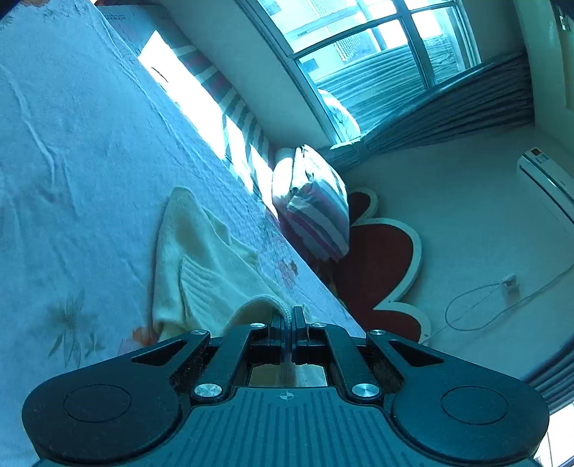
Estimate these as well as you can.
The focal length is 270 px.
d(the surface at <181, 277>, the surface at <135, 238>) (centimetres): 5.1
d(the surface at <510, 254>, the surface at <406, 134>) (centimetres): 110.1
d(the surface at <215, 209>, the surface at <489, 176>) (centimetres): 196.0
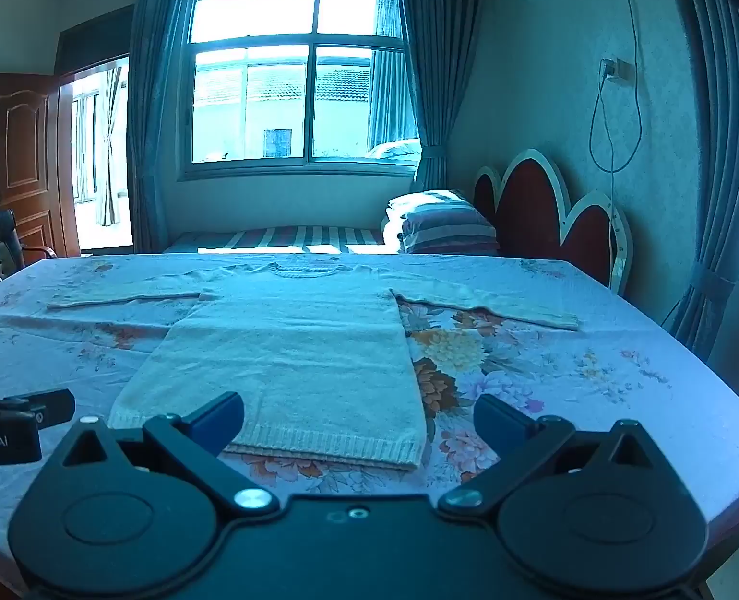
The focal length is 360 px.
d(the surface at <561, 111>, the surface at <170, 179>) (centimetres): 232.0
d(the surface at <578, 171>, the surface at <469, 415>) (centimetres): 139.2
d(the surface at <648, 374>, the surface at <198, 394>) (centimetres): 66.4
